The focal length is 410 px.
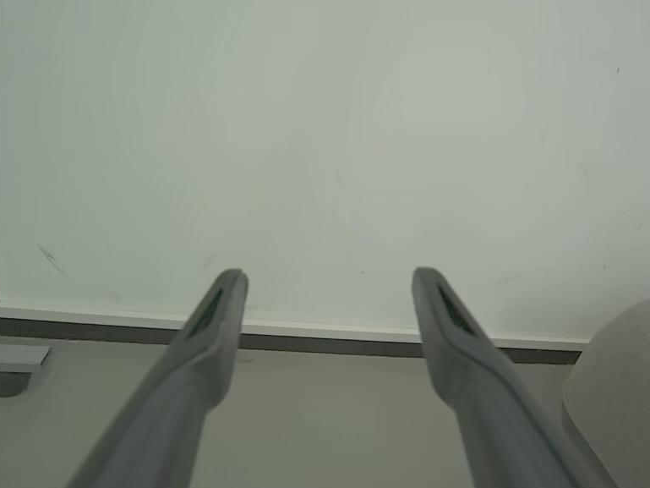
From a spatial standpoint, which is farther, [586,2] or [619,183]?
[619,183]

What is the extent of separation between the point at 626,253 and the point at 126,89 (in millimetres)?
936

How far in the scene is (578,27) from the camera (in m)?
0.599

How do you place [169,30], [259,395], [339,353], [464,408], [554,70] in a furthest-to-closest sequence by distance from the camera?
[339,353] → [259,395] → [554,70] → [169,30] → [464,408]

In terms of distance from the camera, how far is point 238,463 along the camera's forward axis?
60.8cm

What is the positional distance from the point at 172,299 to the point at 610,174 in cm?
81.4

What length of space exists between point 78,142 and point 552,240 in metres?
0.826

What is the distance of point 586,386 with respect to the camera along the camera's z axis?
61.9 centimetres

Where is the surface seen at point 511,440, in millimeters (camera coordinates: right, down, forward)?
(29, 30, 63)

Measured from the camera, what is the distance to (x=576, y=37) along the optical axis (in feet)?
1.985

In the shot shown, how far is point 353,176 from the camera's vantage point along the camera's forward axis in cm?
67.5

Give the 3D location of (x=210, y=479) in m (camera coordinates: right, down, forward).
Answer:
(-0.164, 0.339, 0.577)

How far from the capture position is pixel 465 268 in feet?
2.559

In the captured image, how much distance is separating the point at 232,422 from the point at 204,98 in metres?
0.510

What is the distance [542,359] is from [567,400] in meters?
0.261

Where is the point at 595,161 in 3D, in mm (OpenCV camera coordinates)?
(465, -142, 702)

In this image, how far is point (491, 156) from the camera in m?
0.681

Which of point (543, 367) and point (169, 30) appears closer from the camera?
point (169, 30)

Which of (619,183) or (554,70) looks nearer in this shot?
(554,70)

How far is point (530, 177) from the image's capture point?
70.5cm

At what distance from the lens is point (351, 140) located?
64.7 cm

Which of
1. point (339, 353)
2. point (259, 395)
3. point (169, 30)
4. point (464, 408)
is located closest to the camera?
point (464, 408)

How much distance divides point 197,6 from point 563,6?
51.5 centimetres
